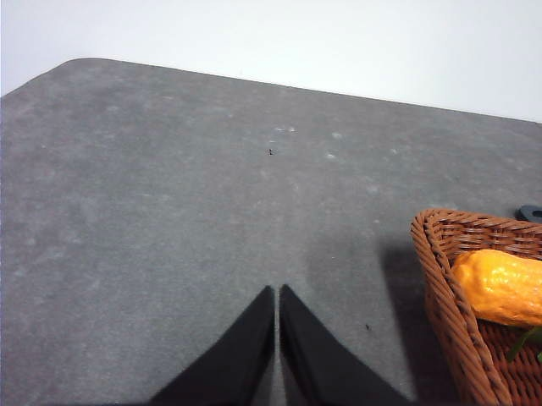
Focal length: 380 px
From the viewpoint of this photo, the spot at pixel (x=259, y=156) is 18.3 inches away.
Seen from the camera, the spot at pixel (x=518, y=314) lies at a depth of 9.8 inches.
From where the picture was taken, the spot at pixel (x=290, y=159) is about 18.7 inches away.
